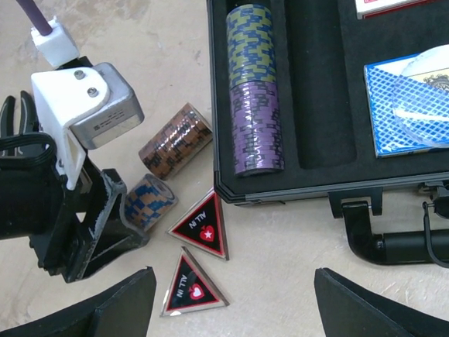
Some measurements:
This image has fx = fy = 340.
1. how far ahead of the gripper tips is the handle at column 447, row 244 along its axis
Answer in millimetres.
Roughly 61 mm.
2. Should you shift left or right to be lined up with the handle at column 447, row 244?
Confirmed: right.
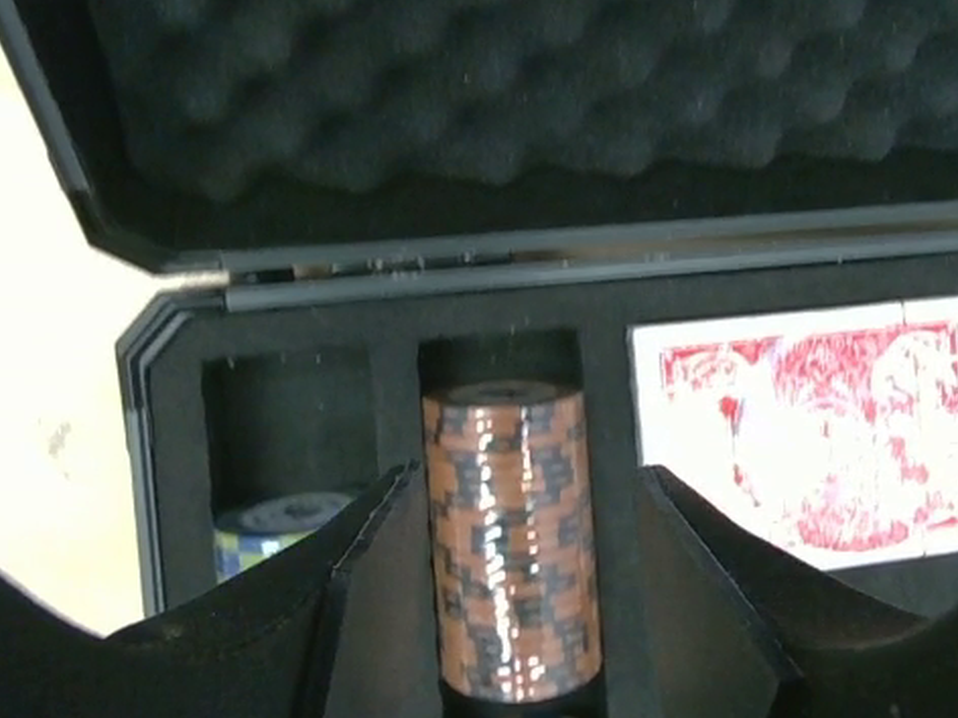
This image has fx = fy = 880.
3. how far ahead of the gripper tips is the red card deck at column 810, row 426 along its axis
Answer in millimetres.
Roughly 48 mm.
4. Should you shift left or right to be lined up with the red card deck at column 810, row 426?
Confirmed: right.
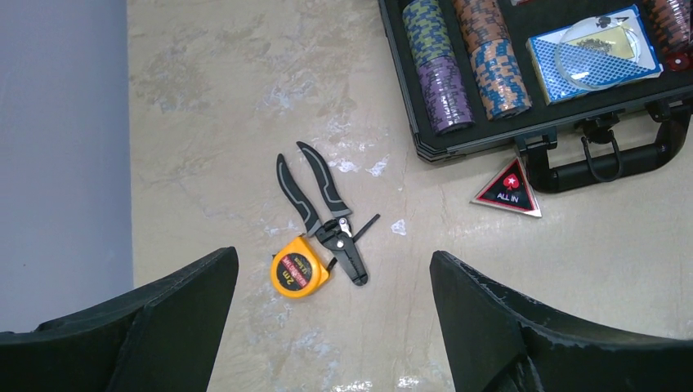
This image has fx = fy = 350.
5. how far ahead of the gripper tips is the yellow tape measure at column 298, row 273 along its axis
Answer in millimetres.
Roughly 110 mm.
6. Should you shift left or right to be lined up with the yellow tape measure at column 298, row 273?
Confirmed: left.
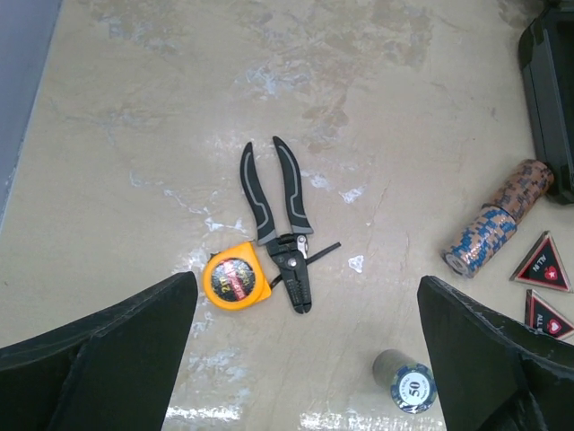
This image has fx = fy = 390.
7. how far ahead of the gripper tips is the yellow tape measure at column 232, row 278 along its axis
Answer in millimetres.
Roughly 116 mm.
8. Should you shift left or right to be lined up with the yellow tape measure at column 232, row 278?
Confirmed: left.
